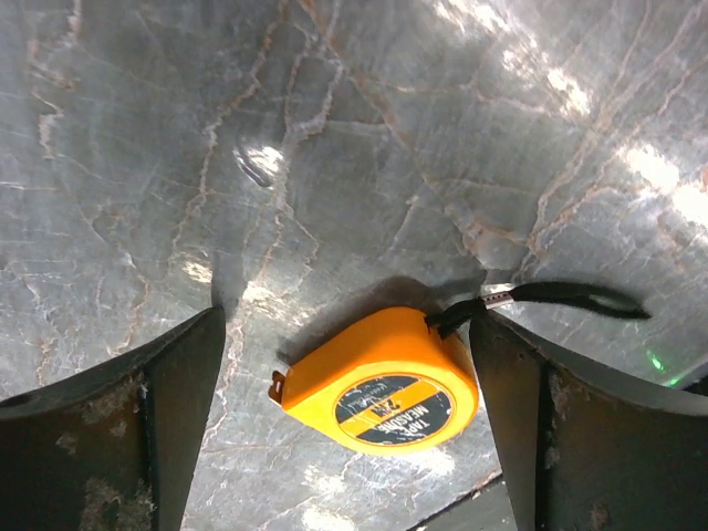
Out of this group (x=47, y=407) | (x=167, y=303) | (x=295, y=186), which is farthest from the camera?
(x=167, y=303)

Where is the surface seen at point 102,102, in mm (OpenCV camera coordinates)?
(-63, -42, 109)

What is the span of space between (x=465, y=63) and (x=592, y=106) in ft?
0.117

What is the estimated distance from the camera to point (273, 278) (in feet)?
0.468

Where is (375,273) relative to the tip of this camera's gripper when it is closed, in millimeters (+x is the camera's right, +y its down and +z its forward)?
(10, -15, -8)

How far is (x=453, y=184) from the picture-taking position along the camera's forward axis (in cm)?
12.3

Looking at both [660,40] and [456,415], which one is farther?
[456,415]

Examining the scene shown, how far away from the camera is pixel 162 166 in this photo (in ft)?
0.392

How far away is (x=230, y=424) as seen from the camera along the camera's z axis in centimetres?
19.2

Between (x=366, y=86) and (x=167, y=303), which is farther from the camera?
(x=167, y=303)

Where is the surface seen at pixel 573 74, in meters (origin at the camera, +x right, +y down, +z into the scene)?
(0.054, -0.047, 0.106)

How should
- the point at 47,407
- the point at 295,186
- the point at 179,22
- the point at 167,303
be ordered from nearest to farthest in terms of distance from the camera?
the point at 47,407 < the point at 179,22 < the point at 295,186 < the point at 167,303

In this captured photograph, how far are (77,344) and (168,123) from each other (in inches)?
3.89

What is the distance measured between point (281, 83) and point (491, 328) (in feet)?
0.295

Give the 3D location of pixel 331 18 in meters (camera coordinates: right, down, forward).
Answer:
(-0.005, -0.057, 0.098)

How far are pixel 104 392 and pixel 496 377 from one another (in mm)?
99

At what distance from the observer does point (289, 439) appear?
0.653 feet

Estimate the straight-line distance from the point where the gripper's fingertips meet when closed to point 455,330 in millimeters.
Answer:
39

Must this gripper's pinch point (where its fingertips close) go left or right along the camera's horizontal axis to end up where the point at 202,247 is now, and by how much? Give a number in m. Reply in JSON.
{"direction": "left", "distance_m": 0.044}

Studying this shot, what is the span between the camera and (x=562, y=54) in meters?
0.103

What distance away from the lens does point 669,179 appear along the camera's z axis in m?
0.122

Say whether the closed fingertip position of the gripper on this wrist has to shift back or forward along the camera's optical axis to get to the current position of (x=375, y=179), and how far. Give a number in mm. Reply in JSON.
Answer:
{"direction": "back", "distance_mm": 27}

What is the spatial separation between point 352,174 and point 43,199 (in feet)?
0.296

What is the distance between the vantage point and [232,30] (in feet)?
0.326

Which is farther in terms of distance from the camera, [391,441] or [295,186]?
[391,441]

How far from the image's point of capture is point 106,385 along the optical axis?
3.28 inches

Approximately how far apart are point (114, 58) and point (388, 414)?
0.132 metres
